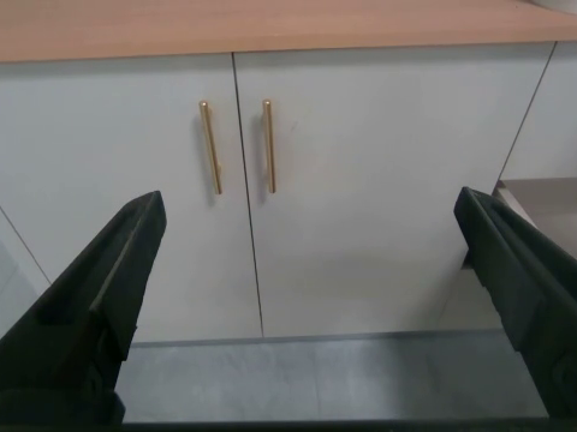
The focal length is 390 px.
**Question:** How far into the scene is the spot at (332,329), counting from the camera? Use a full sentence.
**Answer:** The spot at (332,329) sits 86.2 centimeters from the camera.

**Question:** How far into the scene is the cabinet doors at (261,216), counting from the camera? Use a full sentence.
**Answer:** The cabinet doors at (261,216) sits 62.8 centimeters from the camera.

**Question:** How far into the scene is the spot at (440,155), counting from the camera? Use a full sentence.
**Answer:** The spot at (440,155) sits 56.9 centimeters from the camera.

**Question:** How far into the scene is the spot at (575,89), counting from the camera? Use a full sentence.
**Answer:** The spot at (575,89) sits 51.2 centimeters from the camera.

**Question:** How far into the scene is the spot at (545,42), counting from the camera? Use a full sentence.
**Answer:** The spot at (545,42) sits 47.0 centimeters from the camera.

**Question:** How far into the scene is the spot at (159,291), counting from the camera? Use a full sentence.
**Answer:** The spot at (159,291) sits 73.8 centimeters from the camera.

